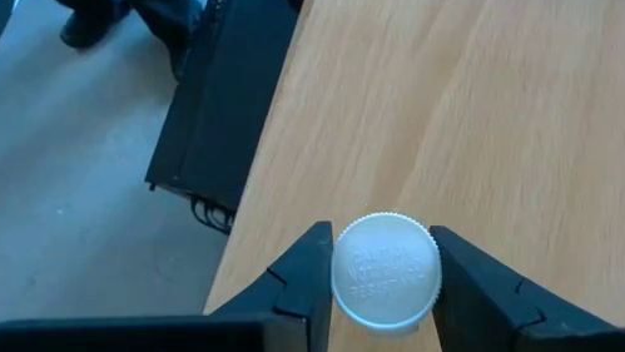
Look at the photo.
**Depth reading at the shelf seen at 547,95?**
16.6cm or so.

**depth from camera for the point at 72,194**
I'd estimate 117.1cm.

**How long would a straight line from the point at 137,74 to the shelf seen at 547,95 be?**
approx 125.9cm

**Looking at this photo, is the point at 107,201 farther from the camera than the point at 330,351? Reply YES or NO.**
YES

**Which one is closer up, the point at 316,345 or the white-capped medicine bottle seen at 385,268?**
The point at 316,345, I think.

